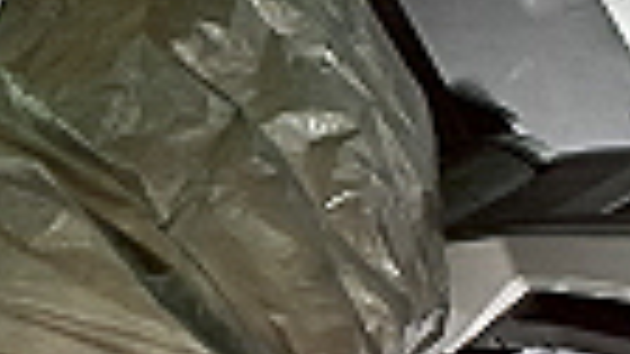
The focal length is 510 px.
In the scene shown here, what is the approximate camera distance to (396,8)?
1.710 ft

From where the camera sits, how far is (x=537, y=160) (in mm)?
403

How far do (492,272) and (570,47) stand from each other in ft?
1.285

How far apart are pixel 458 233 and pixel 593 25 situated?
1.367 ft

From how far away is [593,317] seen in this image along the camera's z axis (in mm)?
266

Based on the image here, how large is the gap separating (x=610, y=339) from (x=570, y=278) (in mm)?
38

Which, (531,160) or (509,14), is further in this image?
(509,14)

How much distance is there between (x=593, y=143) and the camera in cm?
54.8

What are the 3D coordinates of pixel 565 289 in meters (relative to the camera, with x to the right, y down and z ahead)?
(0.116, 0.053, 0.250)

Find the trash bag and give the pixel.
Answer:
[160,199]

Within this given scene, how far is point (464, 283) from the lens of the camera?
0.948 ft

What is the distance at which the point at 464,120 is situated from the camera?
0.502m

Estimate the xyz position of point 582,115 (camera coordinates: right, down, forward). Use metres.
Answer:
(0.272, -0.063, 0.555)

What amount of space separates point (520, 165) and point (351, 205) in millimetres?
290

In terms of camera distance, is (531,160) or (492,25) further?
(492,25)

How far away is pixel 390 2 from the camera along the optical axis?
1.717 ft

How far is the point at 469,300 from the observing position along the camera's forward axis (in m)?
0.290
